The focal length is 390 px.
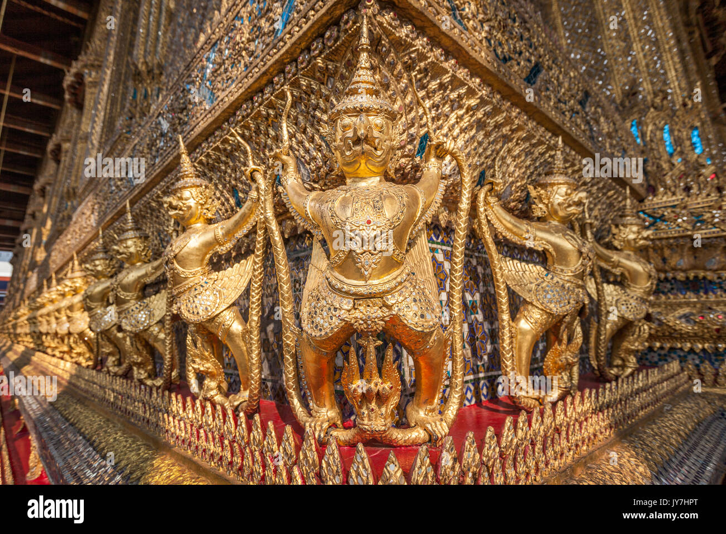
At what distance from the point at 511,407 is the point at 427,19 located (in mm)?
1520

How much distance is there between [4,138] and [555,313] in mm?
15361

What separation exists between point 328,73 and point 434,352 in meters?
0.99

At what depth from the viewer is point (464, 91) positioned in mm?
1522

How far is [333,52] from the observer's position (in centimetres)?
124

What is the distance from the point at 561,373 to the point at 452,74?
131cm

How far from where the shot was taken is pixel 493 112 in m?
1.71

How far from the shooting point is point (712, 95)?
3.93 metres

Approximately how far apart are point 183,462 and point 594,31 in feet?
17.0

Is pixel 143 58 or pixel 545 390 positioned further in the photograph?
pixel 143 58

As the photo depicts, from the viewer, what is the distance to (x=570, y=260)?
163cm

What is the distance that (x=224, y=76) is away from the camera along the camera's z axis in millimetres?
1814

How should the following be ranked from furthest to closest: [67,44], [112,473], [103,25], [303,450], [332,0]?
[67,44] > [103,25] > [112,473] > [332,0] > [303,450]

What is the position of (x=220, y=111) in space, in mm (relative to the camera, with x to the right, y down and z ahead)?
(-651, -709, 1761)

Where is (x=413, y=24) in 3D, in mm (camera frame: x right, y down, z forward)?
(161, -769, 1222)

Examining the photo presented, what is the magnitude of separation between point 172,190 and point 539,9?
14.4ft

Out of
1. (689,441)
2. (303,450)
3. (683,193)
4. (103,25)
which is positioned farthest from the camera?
(103,25)

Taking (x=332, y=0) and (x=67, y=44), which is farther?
(x=67, y=44)

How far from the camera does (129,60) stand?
17.7 feet

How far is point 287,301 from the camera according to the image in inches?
52.2

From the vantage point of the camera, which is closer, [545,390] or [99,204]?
[545,390]

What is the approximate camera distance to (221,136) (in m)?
1.90

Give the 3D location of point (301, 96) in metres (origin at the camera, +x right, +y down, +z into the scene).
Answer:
(-0.23, -0.64, 1.44)
